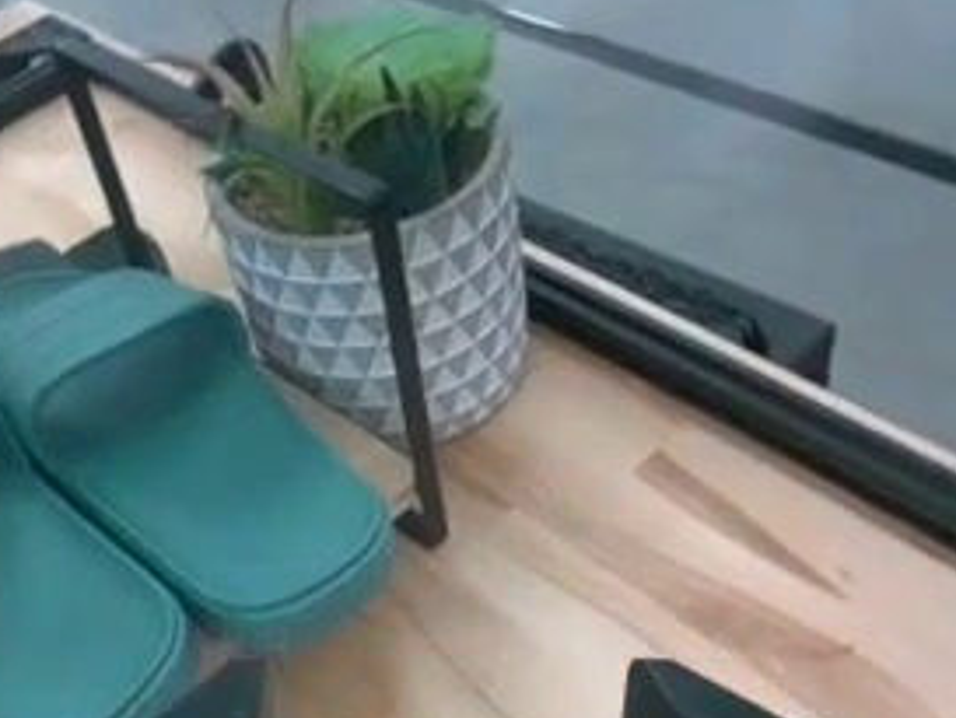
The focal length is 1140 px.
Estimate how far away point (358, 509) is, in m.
0.41
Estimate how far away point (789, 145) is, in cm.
206.8
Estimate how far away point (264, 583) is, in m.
0.40
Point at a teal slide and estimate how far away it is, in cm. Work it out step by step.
Position in the image: (110, 359)
Opposite edges: (94, 518), (260, 372)
Size in pixels = sqrt((260 - 94)^2 + (518 - 372)^2) = 221 px
Physical size: about 9.2 cm
Distance from the camera = focal length * physical size / size in pixels = 1140 * 9.2 / 221 = 47.5 cm
